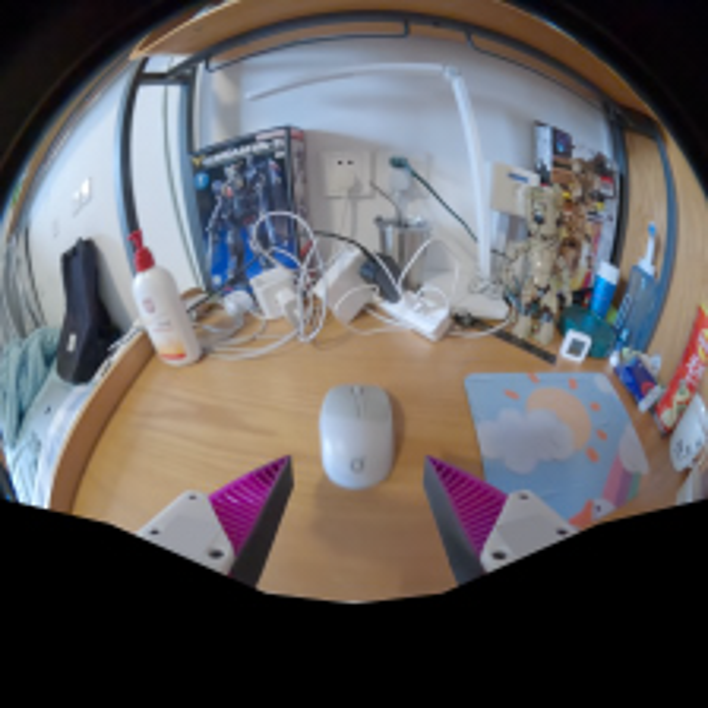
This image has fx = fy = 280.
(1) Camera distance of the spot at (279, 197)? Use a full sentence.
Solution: The estimated depth of the spot at (279, 197) from the camera is 0.366 m.
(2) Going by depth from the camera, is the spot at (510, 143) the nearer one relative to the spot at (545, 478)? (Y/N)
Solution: N
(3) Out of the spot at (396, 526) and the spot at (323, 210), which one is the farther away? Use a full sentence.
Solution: Seen from the camera, of the spot at (396, 526) and the spot at (323, 210) the further one is the spot at (323, 210).
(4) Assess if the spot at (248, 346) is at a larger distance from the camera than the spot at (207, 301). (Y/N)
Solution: N
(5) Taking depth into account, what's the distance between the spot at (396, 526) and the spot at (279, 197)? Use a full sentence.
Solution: Measured in 3D, the distance from the spot at (396, 526) to the spot at (279, 197) is 0.442 m.
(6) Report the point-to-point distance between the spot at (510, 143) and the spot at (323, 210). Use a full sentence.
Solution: A string stretched from the spot at (510, 143) to the spot at (323, 210) would measure 0.372 m.
